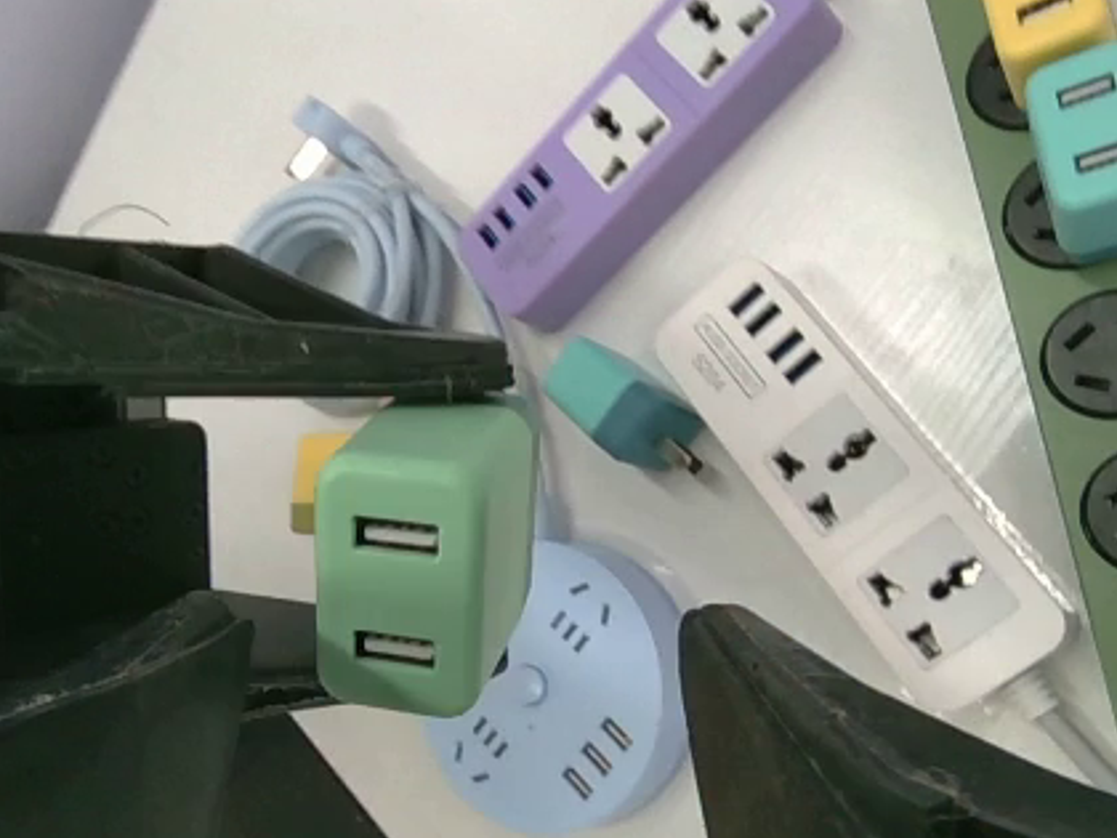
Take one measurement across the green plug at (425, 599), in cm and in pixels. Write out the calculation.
Physical size ≈ 4.7 cm
Edges: (425, 405), (425, 714)
Apparent size = 714 - 405 = 309 px
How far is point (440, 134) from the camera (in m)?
0.473
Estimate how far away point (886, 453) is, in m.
0.317
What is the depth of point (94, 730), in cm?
9.3
